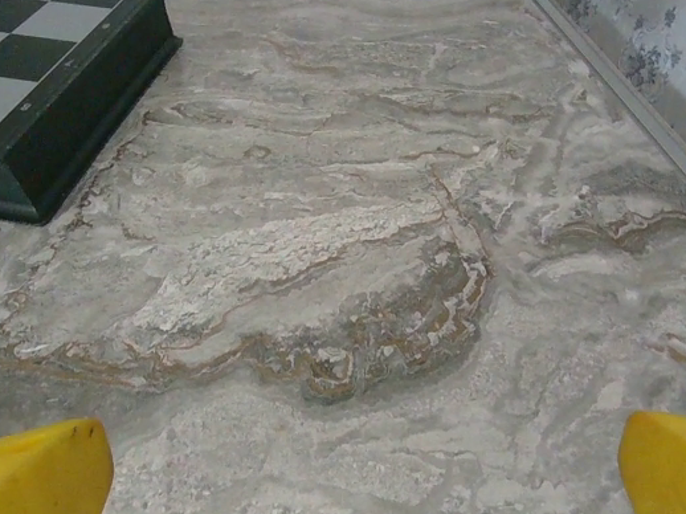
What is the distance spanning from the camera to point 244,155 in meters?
0.287

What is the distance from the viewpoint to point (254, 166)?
0.923 ft

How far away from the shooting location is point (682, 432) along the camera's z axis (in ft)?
0.259

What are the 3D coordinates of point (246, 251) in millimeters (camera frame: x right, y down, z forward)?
(-45, -3, 244)

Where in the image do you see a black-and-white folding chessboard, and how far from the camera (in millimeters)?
(28, 48), 278 millimeters

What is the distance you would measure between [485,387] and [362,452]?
0.181ft

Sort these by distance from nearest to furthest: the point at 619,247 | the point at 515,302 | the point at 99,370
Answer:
the point at 99,370 → the point at 515,302 → the point at 619,247

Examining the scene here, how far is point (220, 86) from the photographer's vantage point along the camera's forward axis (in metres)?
0.328

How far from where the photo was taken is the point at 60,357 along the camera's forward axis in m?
0.209

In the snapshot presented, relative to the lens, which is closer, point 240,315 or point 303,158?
point 240,315

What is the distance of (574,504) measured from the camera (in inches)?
6.95

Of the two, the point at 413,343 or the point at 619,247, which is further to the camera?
the point at 619,247

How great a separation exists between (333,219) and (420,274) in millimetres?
53

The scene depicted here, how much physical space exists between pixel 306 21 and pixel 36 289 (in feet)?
0.876

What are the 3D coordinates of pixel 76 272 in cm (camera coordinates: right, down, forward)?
(-12.0, 0.7, 23.6)

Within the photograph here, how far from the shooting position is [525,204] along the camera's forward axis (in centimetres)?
26.6

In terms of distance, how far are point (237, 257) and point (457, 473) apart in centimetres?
13.2

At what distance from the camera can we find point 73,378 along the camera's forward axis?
0.668 ft
